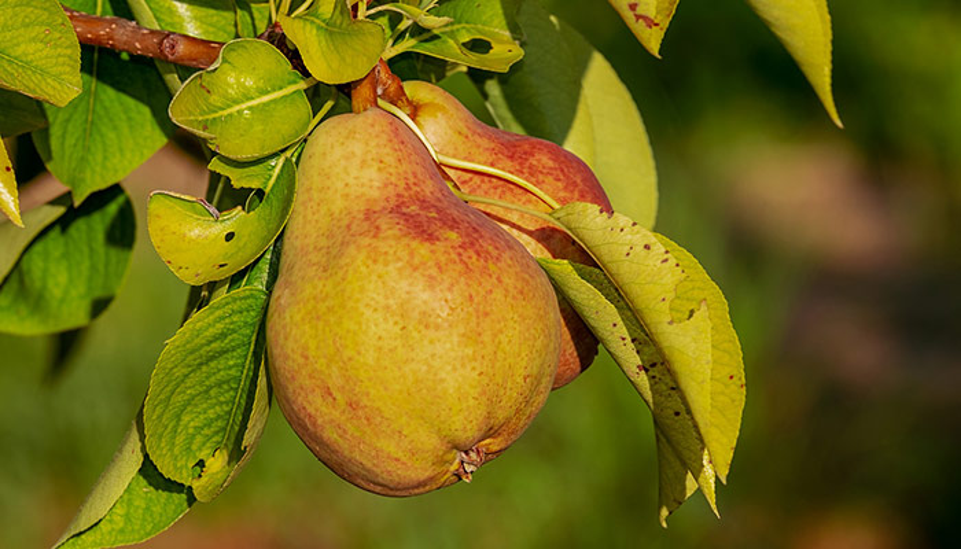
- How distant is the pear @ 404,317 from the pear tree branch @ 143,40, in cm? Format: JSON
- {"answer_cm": 11.8}
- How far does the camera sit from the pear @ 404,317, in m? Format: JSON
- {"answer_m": 0.402}
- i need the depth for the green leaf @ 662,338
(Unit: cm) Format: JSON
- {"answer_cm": 42.0}
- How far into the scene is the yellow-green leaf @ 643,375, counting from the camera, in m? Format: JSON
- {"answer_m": 0.443}
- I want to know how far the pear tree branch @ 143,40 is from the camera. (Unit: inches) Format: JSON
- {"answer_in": 18.1}
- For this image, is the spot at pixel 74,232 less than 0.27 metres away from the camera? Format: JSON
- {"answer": false}
